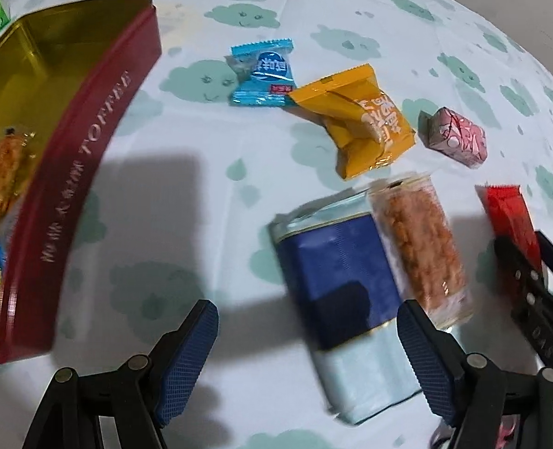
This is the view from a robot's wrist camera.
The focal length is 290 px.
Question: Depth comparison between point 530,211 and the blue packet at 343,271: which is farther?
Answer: Point 530,211

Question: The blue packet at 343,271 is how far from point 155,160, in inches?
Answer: Approximately 4.9 inches

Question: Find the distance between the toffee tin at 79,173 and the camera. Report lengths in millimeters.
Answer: Approximately 131 millimeters

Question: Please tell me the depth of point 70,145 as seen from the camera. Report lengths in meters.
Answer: Approximately 0.115 meters

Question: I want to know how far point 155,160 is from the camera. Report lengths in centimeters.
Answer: Approximately 15.8 centimeters

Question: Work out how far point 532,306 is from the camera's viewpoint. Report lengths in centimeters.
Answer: Approximately 11.1 centimeters

